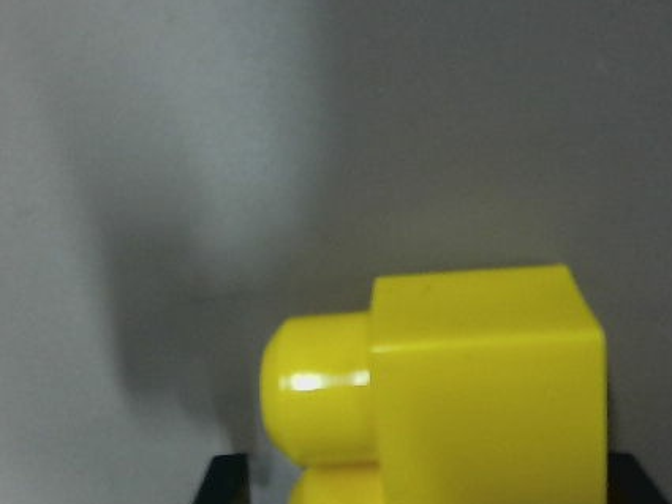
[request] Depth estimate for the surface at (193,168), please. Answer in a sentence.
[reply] From the viewpoint of this photo, the surface at (193,168) is 14.1 centimetres away.
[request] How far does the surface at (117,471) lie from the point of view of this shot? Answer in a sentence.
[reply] The scene depth at the surface at (117,471) is 16.7 centimetres.
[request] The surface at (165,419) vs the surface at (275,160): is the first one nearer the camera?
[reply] no
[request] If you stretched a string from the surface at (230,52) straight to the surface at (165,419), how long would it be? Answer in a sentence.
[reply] Going straight from the surface at (230,52) to the surface at (165,419) covers 7.9 centimetres.
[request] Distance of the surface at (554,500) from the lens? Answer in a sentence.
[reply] Relative to the camera, the surface at (554,500) sits at a depth of 12.4 centimetres.
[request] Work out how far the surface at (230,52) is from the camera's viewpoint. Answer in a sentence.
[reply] The distance from the camera to the surface at (230,52) is 13.3 centimetres.
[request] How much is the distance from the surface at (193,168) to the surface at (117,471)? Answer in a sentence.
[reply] The straight-line distance between the surface at (193,168) and the surface at (117,471) is 7.2 centimetres.
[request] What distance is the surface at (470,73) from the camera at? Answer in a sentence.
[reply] The distance between the lens and the surface at (470,73) is 13.0 centimetres.
